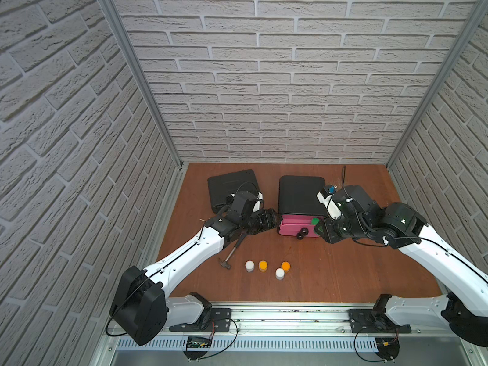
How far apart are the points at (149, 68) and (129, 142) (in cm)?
30.5
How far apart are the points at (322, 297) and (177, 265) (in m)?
0.57
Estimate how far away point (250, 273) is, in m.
0.86
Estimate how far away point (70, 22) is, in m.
0.59
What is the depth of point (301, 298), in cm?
80.6
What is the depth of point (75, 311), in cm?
62.3
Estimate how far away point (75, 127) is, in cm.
60.1
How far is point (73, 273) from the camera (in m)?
0.61
